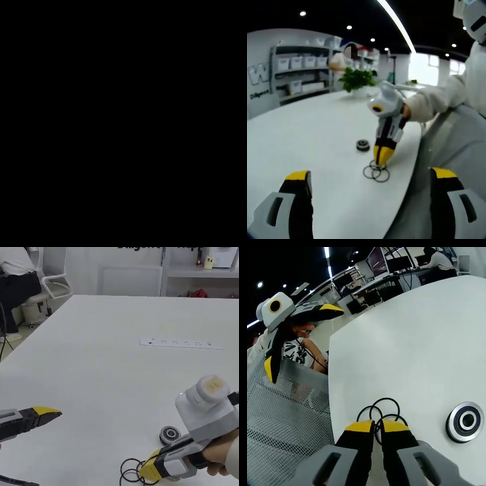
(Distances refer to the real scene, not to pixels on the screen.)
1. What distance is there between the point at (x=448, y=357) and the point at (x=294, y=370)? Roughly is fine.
The vector from the point at (x=448, y=357) to the point at (x=294, y=370) has a length of 12 inches.
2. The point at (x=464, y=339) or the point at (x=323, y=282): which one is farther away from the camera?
In this photo, of the point at (x=464, y=339) and the point at (x=323, y=282), the more distant one is the point at (x=323, y=282).
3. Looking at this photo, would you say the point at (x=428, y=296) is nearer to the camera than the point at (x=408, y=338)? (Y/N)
N
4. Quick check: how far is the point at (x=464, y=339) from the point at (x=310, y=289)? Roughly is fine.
Measured in 3D, the distance from the point at (x=464, y=339) to the point at (x=310, y=289) is 245 inches.
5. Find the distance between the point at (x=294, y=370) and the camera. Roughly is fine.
The camera depth at the point at (x=294, y=370) is 9 inches.
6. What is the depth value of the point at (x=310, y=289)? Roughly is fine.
The distance from the camera to the point at (x=310, y=289) comes out to 159 inches.
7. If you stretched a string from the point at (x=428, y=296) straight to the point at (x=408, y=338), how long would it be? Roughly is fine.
The point at (x=428, y=296) and the point at (x=408, y=338) sit about 10 inches from each other.
